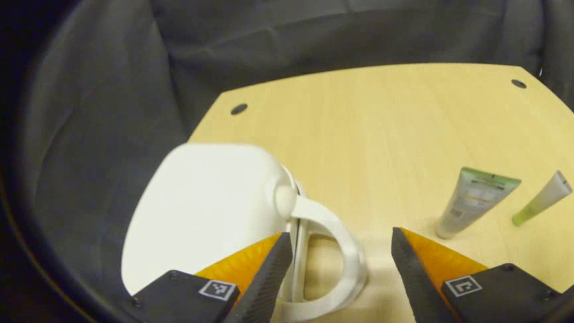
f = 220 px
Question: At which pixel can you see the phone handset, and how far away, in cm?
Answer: I can't see the phone handset here.

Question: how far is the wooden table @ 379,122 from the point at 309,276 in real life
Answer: approximately 39.1 centimeters

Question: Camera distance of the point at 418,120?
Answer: approximately 40.0 centimeters

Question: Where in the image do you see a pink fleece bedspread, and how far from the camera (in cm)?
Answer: This image doesn't seem to have a pink fleece bedspread in it.

